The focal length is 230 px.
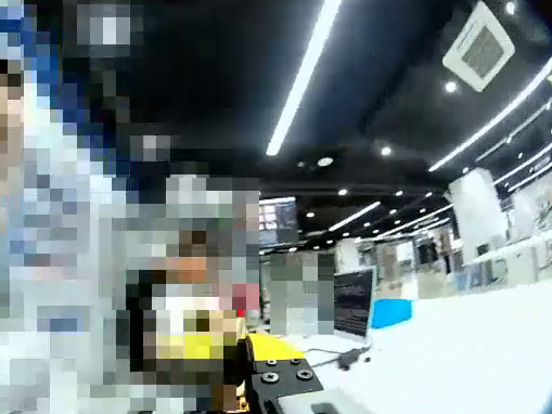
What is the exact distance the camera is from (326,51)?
1.833 meters

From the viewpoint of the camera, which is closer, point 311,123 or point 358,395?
point 358,395

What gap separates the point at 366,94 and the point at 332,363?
2769 millimetres

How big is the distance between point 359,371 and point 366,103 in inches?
112.76

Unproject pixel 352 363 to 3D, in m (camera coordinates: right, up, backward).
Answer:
(0.228, -0.414, -0.490)

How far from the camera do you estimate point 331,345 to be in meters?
0.691

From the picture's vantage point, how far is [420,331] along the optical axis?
0.602m

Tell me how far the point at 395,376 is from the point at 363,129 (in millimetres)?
3177

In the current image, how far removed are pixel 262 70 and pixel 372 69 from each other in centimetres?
123.3

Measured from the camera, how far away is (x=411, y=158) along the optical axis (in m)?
3.763

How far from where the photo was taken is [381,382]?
13.72 inches

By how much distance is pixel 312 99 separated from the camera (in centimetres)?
241.1

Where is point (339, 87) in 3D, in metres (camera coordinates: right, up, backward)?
(0.768, 1.358, -2.282)

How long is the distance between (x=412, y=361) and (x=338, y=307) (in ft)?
1.497

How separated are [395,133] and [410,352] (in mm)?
3426

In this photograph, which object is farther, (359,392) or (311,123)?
(311,123)

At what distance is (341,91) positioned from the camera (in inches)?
92.20

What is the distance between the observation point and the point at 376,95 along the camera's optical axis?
2417 millimetres

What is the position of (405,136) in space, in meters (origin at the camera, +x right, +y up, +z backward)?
(2.132, 1.168, -3.177)

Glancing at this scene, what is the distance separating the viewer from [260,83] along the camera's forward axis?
2.073 meters
